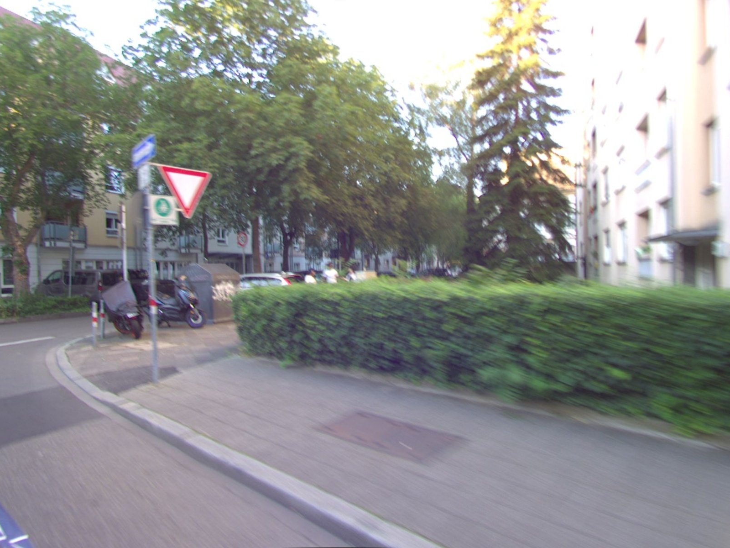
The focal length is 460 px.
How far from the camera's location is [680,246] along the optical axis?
11.2 meters

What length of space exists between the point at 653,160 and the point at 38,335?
1794 centimetres

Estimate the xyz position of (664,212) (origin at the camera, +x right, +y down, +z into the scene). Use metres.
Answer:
(8.12, -1.62, 12.79)

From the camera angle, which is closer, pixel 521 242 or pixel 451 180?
pixel 521 242

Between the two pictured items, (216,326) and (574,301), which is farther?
(216,326)

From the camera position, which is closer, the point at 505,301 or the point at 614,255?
the point at 505,301

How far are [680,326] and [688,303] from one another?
191 mm

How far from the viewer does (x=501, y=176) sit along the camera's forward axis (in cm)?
2219

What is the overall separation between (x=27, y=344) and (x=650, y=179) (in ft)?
57.2

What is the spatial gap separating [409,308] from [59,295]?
2211 centimetres

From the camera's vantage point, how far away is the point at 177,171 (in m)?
6.68

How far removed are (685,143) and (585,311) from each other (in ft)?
30.0

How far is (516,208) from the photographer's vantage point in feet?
77.4

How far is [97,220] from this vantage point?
91.2 ft

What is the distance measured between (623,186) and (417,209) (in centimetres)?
963

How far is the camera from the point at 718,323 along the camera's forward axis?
3.63 m

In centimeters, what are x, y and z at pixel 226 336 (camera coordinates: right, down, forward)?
(-323, 142, 1050)

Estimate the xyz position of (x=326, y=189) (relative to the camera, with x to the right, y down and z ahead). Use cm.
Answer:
(-150, -323, 1779)

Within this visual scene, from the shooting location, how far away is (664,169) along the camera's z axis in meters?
12.2

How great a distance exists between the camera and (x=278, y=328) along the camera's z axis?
7.21m

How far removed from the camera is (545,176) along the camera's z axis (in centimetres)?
2401

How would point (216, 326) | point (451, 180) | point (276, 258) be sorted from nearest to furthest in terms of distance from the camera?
point (216, 326) < point (451, 180) < point (276, 258)

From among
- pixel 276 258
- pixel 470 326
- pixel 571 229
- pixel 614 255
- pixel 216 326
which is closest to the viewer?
pixel 470 326
